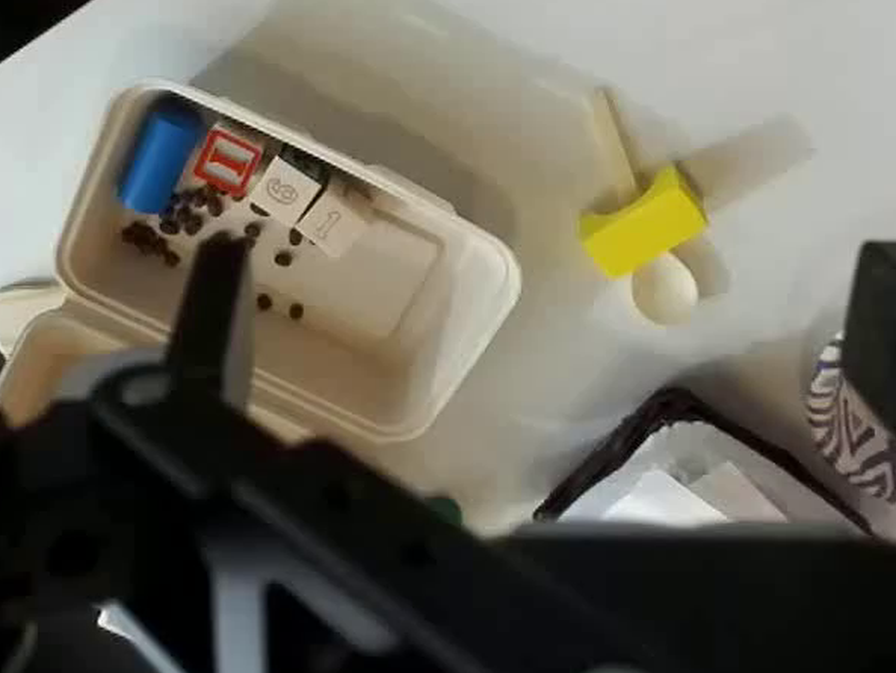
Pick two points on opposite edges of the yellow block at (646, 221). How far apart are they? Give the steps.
True span ≈ 6.3 cm
Opposite edges: (590, 254), (694, 193)
Apparent span = √((694 − 590)² + (254 − 193)²) = 121 px
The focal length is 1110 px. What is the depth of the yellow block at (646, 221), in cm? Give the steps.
Distance = focal length × true span ÷ apparent span = 1110 × 6.3 ÷ 121 = 57.8 cm
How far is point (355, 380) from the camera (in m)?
0.670
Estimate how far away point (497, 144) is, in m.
0.609
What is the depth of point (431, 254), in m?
0.638
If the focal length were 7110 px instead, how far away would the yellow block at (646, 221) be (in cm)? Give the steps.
Distance = focal length × true span ÷ apparent span = 7110 × 6.3 ÷ 121 = 370.2 cm
